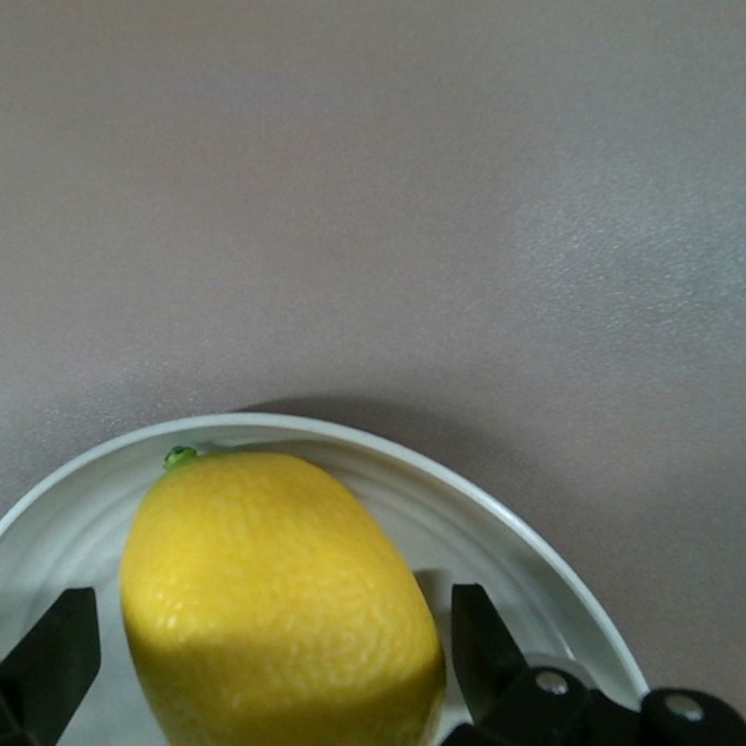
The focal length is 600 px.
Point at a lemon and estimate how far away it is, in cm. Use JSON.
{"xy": [278, 620], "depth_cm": 11.3}
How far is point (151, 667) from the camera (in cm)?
11.9
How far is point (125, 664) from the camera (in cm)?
17.2
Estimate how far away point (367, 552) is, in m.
0.12
